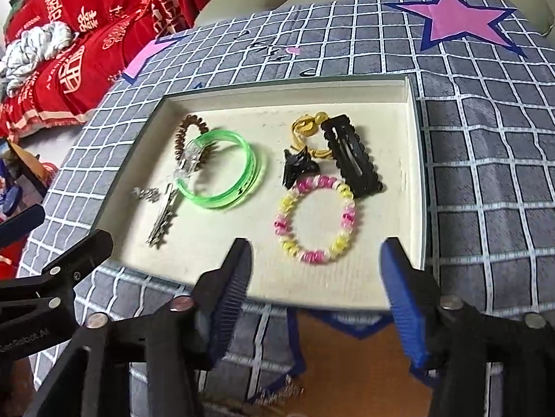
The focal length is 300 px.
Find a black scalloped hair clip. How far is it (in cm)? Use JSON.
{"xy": [353, 163], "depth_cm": 24.9}
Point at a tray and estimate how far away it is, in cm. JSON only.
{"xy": [261, 112], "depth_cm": 32.1}
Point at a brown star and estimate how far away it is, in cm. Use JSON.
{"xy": [362, 387], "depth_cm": 15.4}
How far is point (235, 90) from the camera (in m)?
0.315
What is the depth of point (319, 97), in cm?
30.4
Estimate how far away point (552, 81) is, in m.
0.277
